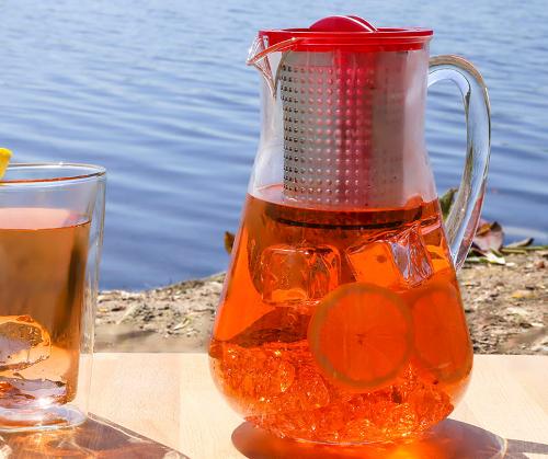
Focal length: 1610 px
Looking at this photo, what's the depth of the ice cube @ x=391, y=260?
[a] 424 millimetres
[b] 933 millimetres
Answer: [b]
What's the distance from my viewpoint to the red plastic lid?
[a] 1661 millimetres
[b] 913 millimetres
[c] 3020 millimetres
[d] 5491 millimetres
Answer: [b]
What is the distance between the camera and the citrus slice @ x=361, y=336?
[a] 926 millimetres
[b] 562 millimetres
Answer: [a]
